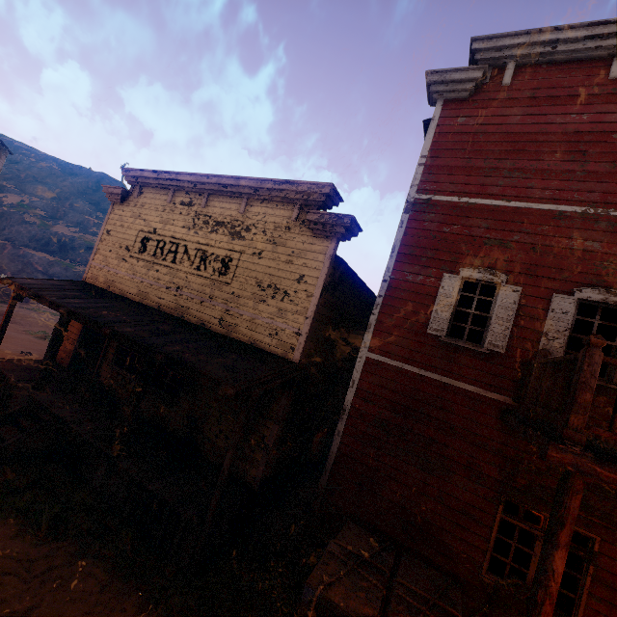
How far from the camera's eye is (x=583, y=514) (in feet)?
17.1

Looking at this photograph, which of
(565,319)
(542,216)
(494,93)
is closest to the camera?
(565,319)

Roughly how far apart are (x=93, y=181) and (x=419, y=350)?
6950cm

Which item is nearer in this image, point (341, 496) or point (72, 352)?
point (341, 496)

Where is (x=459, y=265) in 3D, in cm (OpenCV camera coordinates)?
(332, -94, 679)

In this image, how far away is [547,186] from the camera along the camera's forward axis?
6.40 meters

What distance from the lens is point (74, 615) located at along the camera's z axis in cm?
463

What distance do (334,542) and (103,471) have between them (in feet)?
18.2

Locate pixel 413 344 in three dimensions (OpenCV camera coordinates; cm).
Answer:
(233, 80, 686)

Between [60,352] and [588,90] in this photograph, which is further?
[60,352]

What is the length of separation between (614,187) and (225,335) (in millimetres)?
9273

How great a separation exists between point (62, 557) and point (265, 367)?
4795 mm

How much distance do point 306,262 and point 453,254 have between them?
3577 millimetres

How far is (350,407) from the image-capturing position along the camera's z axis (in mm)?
7156

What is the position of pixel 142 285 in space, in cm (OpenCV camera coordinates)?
(-580, -79, 1076)

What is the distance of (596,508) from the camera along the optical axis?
5.18m

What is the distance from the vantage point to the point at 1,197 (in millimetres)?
40656

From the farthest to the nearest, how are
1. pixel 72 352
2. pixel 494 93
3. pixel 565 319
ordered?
1. pixel 72 352
2. pixel 494 93
3. pixel 565 319

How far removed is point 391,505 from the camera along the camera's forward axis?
21.1 ft

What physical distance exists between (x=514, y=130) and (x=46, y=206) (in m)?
57.9

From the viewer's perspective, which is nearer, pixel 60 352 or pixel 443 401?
pixel 443 401

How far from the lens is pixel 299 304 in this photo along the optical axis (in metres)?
8.09

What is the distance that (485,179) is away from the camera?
6.93m
